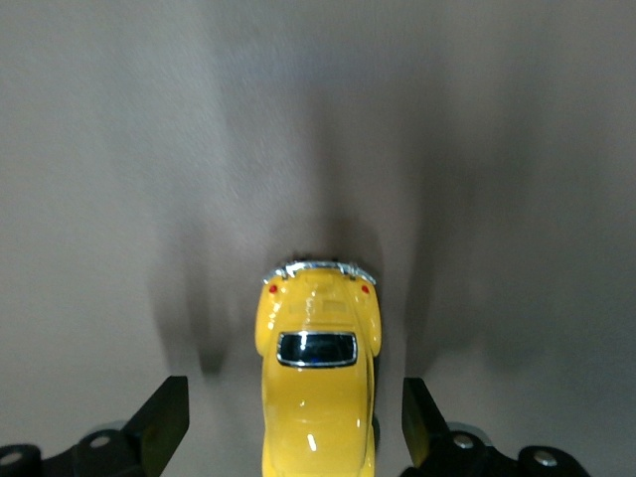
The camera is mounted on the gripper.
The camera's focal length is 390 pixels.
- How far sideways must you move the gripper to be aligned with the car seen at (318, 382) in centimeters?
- 1.0 cm to the right.
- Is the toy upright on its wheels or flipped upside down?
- Upright
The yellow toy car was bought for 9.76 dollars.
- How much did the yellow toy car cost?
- 9.76 dollars
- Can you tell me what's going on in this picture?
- A shiny yellow toy car with a silver bumper and a dark window sits on a plain grey surface. Two black gripper fingers reach in from the bottom corners, one on each side of the car. Soft shadows stretch across the surface beyond it.
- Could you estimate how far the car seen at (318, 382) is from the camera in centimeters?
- Approx. 11.7 cm.
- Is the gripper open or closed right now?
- It's open
